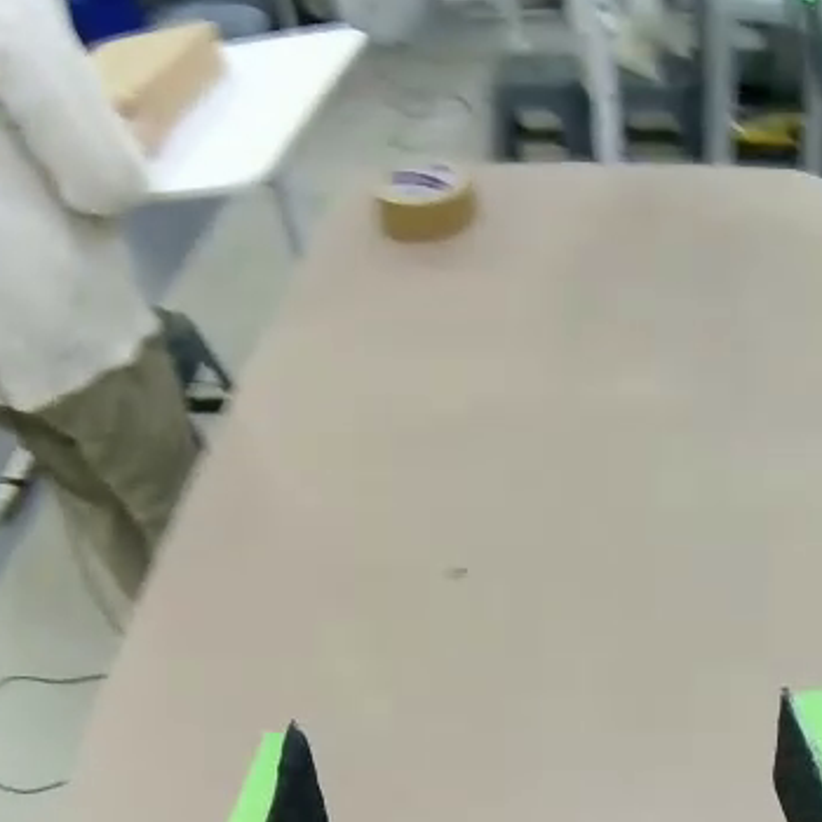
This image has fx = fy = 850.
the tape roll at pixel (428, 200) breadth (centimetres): 10.2
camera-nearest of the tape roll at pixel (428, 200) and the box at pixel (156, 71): tape roll
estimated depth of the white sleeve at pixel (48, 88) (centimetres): 76.9
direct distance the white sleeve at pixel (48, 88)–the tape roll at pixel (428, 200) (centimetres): 43.6
